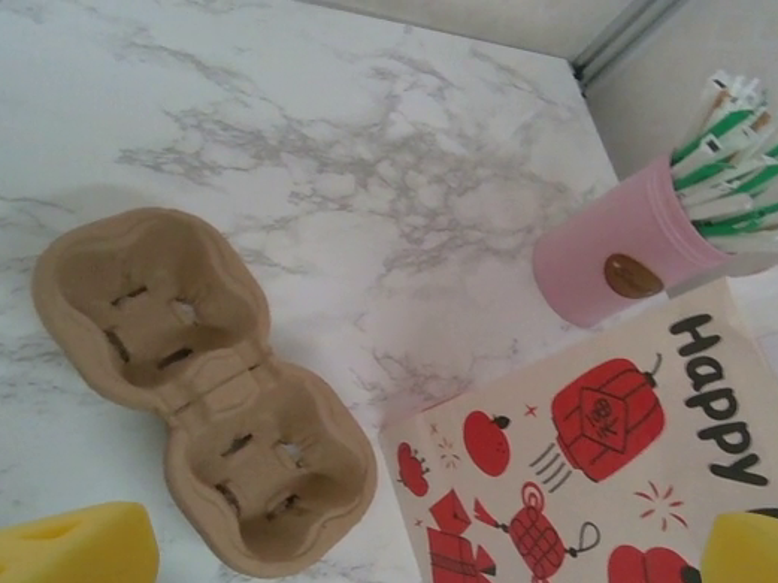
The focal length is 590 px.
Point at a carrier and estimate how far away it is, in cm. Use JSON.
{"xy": [203, 392], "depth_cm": 30.7}
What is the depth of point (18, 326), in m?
0.32
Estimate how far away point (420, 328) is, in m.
0.47
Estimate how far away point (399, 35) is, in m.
0.58
